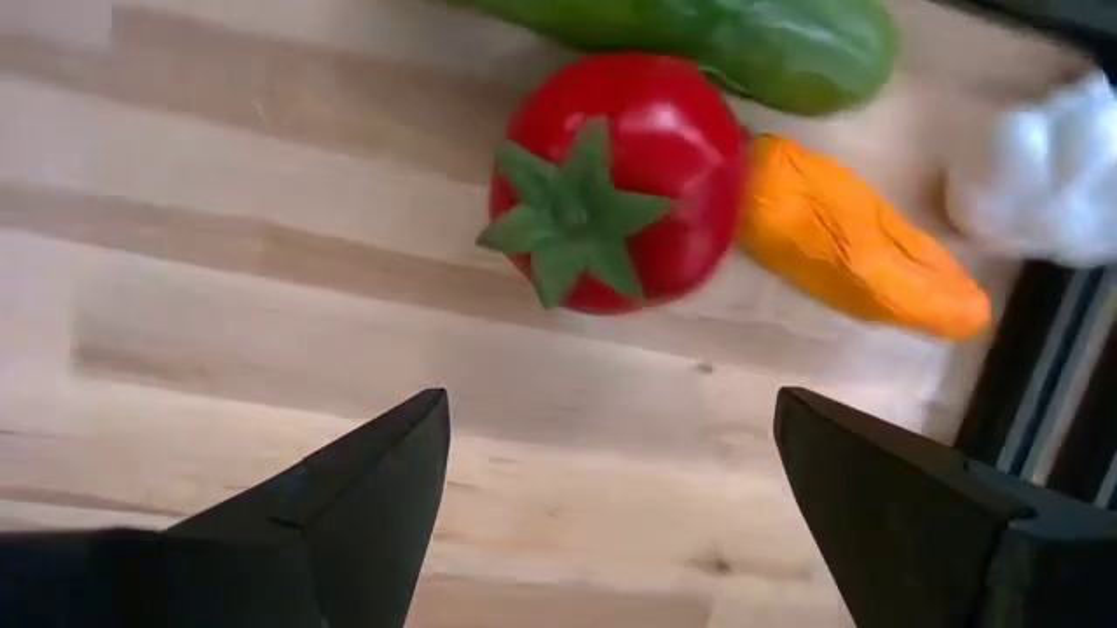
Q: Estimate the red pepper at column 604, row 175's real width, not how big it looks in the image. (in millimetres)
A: The red pepper at column 604, row 175: about 59 millimetres.
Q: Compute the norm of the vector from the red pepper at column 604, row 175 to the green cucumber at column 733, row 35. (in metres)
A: The distance is about 0.064 metres.
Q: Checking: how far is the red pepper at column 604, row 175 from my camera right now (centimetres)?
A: 12.7 centimetres from the camera.
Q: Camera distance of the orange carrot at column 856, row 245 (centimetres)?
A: Close to 17.7 centimetres.
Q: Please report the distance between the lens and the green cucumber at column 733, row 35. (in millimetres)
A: It's roughly 154 millimetres from the lens.
